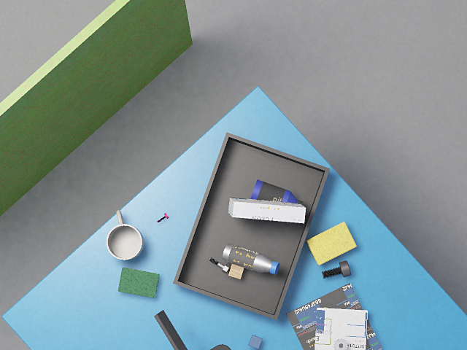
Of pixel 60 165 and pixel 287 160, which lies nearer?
pixel 287 160

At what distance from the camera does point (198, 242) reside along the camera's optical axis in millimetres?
3781

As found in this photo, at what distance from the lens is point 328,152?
4601 mm

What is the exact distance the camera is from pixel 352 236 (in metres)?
3.749

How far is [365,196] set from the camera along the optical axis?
4.594 m

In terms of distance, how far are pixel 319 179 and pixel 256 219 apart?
23.6cm

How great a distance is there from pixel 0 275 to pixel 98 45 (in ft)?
4.316

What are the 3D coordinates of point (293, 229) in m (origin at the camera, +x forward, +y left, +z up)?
(3.783, -0.145, -0.131)

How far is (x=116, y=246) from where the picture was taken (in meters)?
3.779

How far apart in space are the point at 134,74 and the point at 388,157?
32.76 inches

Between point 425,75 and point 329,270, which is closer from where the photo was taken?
point 329,270

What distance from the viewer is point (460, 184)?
180.96 inches

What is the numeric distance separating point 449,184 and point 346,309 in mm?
972

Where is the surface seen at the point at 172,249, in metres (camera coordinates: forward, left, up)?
(3.783, 0.147, -0.178)

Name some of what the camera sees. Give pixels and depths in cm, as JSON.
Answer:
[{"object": "box", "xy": [266, 210], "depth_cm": 363.5}, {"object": "cube", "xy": [236, 271], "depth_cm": 374.6}]

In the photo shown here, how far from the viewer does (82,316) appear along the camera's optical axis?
148.55 inches

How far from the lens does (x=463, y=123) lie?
460.6cm
